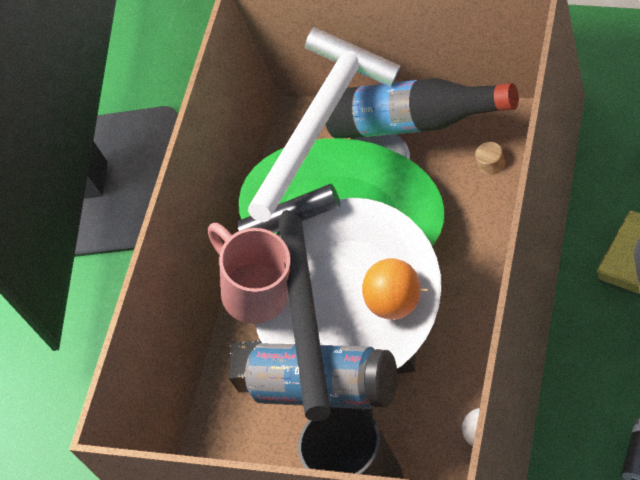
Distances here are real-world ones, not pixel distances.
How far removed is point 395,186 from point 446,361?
0.225m

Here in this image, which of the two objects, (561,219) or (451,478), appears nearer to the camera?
(451,478)

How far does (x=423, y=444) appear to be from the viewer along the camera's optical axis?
58.44 inches

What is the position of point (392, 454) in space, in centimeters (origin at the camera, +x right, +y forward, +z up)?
(7.5, 143.5, -22.2)

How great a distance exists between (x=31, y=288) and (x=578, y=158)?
0.648 metres

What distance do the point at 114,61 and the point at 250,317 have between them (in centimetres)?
61.2

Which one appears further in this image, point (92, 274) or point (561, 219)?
point (92, 274)

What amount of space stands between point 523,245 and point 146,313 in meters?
0.405

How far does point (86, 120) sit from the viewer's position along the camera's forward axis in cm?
173.5

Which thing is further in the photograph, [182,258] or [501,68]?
[501,68]

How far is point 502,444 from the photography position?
4.316ft

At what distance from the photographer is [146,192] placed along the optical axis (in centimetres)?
176.7

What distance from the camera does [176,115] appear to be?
1825mm

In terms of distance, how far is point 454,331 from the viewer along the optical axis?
5.075 ft

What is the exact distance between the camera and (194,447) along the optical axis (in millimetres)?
1559

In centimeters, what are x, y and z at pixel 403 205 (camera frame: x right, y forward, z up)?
(9.7, 160.6, 4.0)

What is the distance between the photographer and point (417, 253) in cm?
146.0
